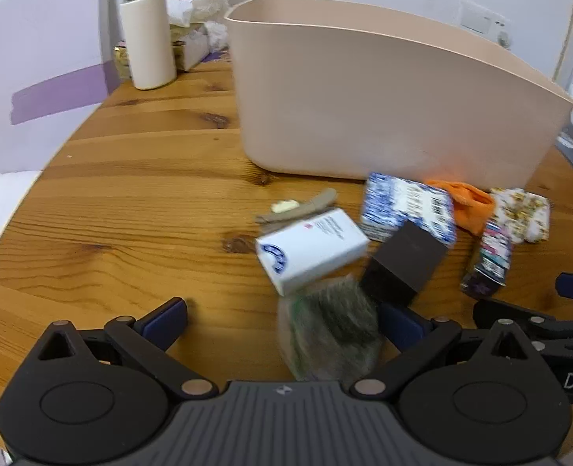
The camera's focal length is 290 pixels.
<question>Give me the depth of point x=231, y=391.</question>
<answer>Maybe 6 centimetres.</answer>
<question>Where along the depth axis is point x=403, y=134, counting from the camera?</question>
<answer>It's roughly 17 centimetres from the lens.</answer>
<question>Is the distance from the camera to point x=445, y=71 greater than the distance to point x=393, y=453? Yes or no?</question>
<answer>yes</answer>
<question>Along the viewing direction, how far away is point x=109, y=333?</question>
<answer>8 centimetres from the camera.</answer>
<question>How far is point x=429, y=382 from where the picture was taken?</question>
<answer>It's 6 centimetres away.</answer>
<question>What distance is point x=274, y=67 from the camera at?</question>
<answer>It's about 15 centimetres away.</answer>
<question>If I drew a straight line from point x=445, y=71 to point x=274, y=67, how long would it be?</question>
<answer>roughly 10 centimetres</answer>
